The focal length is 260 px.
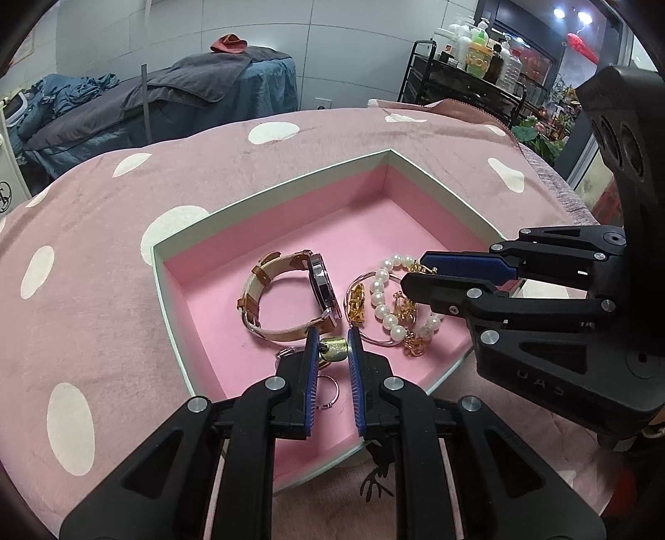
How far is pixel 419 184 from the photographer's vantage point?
189 millimetres

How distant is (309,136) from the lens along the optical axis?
11.36 inches

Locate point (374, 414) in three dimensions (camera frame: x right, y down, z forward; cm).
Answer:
(1.3, 4.6, 7.0)

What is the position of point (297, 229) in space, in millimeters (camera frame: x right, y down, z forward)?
(-27, -31, 200)

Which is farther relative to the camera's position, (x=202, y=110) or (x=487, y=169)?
(x=202, y=110)

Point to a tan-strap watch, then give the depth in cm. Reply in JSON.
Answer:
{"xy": [291, 291], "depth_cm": 17.1}

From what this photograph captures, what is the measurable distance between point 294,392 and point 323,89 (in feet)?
4.45

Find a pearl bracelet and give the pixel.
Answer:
(380, 299)

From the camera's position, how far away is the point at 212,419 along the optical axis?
6.3 cm

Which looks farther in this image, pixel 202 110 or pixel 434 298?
pixel 202 110

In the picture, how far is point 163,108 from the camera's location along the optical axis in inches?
19.67

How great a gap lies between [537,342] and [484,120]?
0.51 m

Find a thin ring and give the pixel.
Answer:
(328,391)

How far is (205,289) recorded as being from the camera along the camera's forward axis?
165 millimetres

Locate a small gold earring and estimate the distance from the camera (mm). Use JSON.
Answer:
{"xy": [335, 348], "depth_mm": 121}

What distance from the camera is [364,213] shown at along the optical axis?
0.710 feet

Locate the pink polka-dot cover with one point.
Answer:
(104, 291)

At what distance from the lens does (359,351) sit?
101 millimetres

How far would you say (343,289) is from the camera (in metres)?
0.17

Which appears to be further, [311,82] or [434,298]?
[311,82]

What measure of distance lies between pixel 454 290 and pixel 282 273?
0.357 feet

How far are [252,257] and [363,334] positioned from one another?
9.6 centimetres
